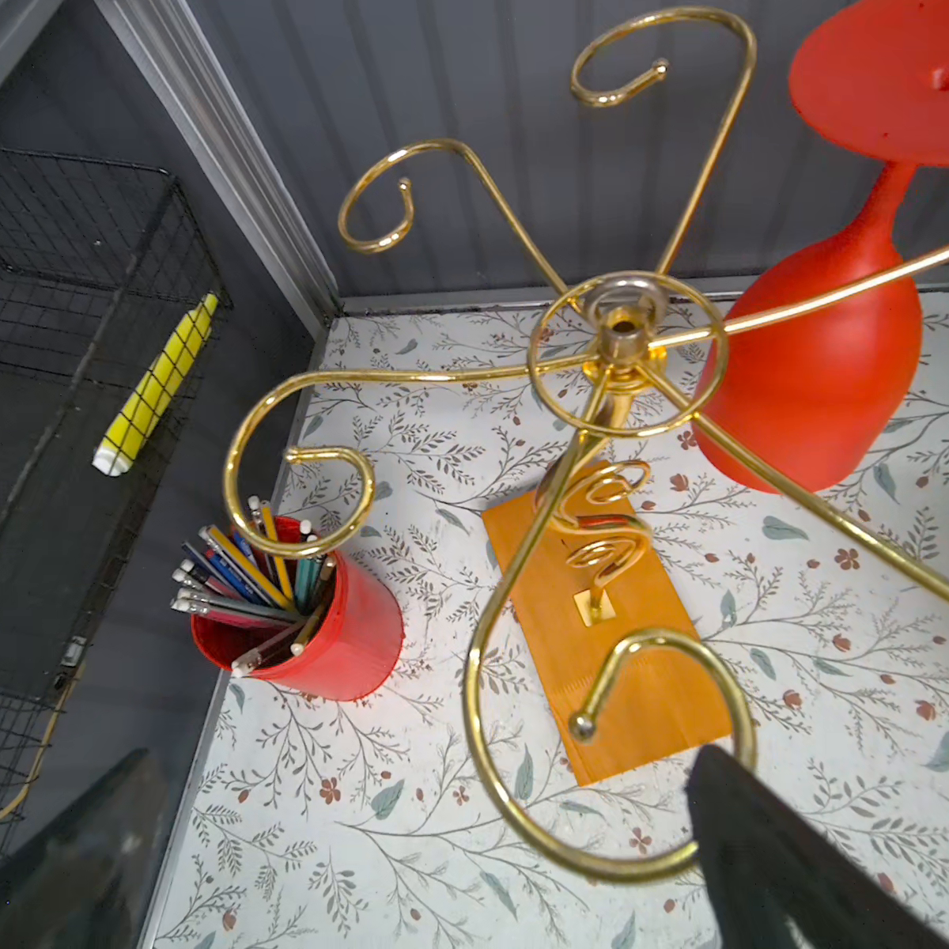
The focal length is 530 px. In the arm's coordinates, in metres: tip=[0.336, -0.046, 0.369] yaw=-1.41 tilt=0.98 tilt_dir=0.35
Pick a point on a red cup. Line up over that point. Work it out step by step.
Red cup: pixel (351, 654)
Going straight down, the gripper lands at: (547, 780)
Offset right in the image ≈ -0.121 m
Offset up in the image ≈ 0.075 m
Image right, in the arm's axes = (cos(yaw), sin(yaw)) = (cos(-1.41), sin(-1.41)) = (0.160, -0.987)
Image up, in the arm's axes = (-sin(yaw), cos(yaw)) = (0.987, 0.160)
Move = offset right × image right + offset up × image up = -0.121 × (0.160, -0.987) + 0.075 × (0.987, 0.160) = (0.055, 0.131) m
Target = tip + move = (0.336, -0.046) + (0.055, 0.131) = (0.391, 0.085) m
Distance to move = √(0.055² + 0.131²) = 0.142 m
Lined up before the move (within 0.02 m)? 0.142 ≥ 0.02, so no
